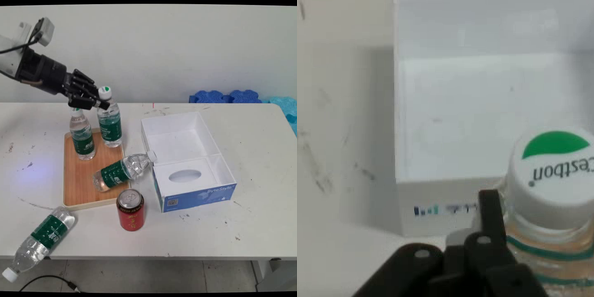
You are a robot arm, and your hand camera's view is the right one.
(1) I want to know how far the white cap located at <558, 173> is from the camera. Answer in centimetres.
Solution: 16.9 cm
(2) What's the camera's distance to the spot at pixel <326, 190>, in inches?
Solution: 18.1 in
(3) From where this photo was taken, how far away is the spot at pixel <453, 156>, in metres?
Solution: 0.476 m
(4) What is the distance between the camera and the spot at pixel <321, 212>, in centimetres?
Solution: 44.8 cm
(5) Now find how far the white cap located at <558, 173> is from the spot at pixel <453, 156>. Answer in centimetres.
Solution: 30.8 cm
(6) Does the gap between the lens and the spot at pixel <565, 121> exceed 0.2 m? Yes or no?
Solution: Yes
